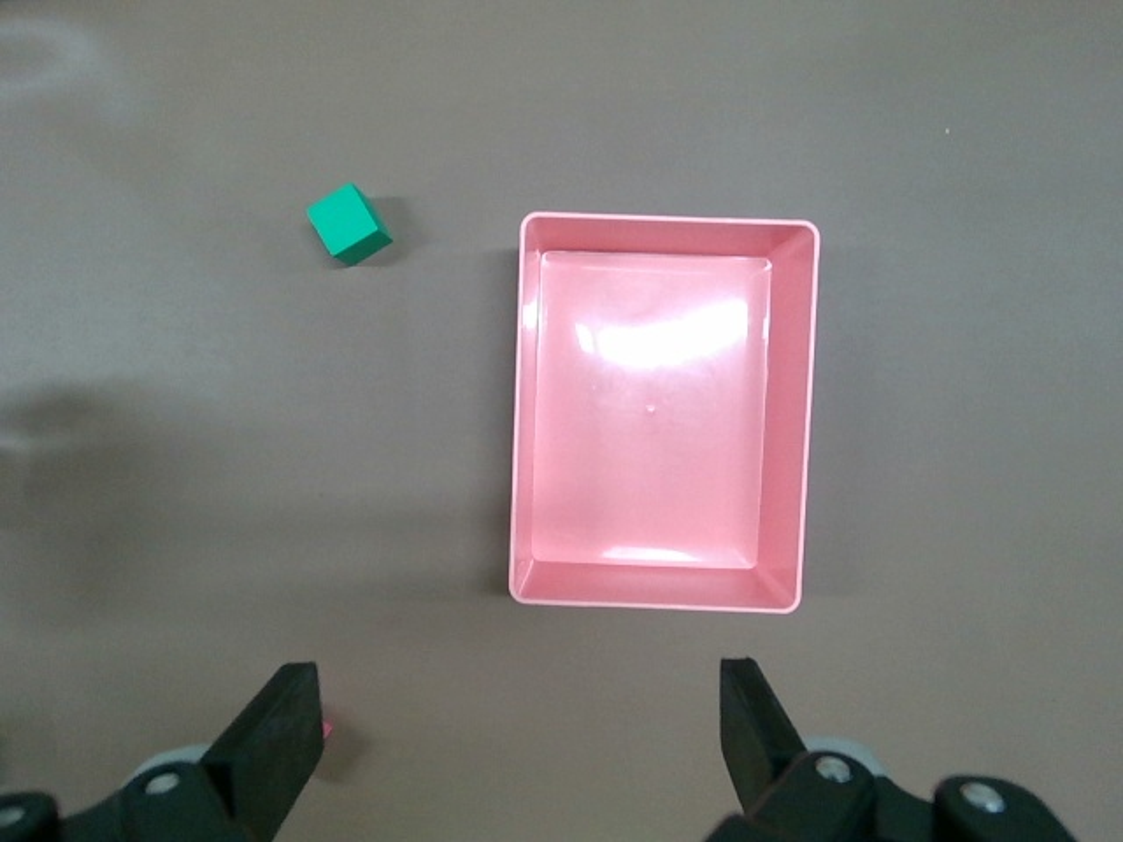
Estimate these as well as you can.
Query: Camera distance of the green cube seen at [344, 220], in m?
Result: About 0.601 meters.
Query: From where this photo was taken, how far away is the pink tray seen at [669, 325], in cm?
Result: About 64.8 centimeters.
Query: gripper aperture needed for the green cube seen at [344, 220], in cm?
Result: About 5.5 centimeters.
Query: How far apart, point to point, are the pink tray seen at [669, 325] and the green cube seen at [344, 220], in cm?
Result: About 31.1 centimeters.
